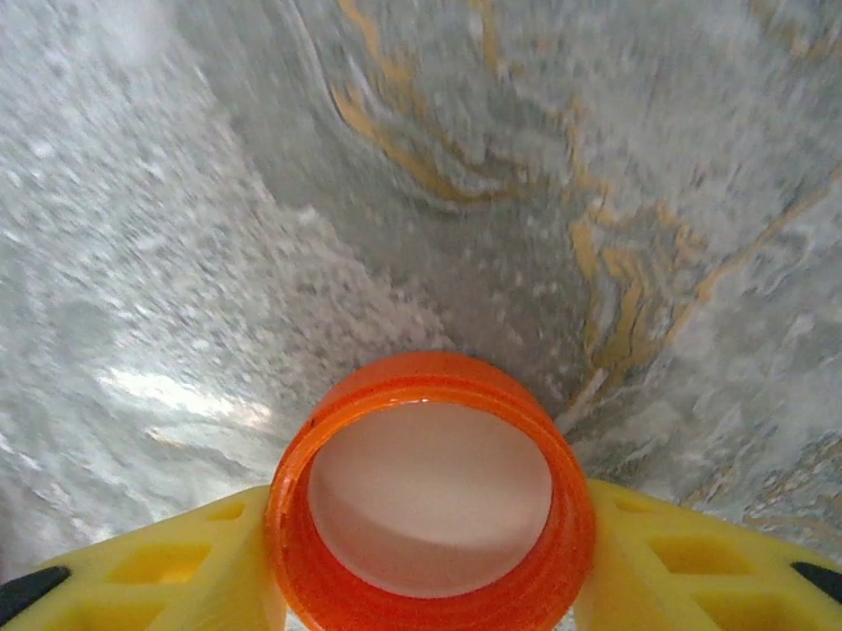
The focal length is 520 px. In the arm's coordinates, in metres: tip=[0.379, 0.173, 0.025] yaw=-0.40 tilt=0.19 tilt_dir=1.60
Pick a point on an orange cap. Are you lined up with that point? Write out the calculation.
Orange cap: at (429, 494)
Where the gripper would land: (428, 509)
Error right in the image ≈ 0.000 m
Error up in the image ≈ 0.003 m
Image right, in the arm's axes = (cos(yaw), sin(yaw)) = (cos(-0.40), sin(-0.40)) = (0.921, -0.389)
Image up, in the arm's axes = (-sin(yaw), cos(yaw)) = (0.389, 0.921)
Move = error right × image right + error up × image up = 0.000 × (0.921, -0.389) + 0.003 × (0.389, 0.921) = (0.001, 0.003) m
New position = tip + move = (0.379, 0.173) + (0.001, 0.003) = (0.380, 0.176) m
Length of the move = √(0.001² + 0.003²) = 0.003 m
Lined up (within 0.02 m)? 0.003 < 0.02, so yes
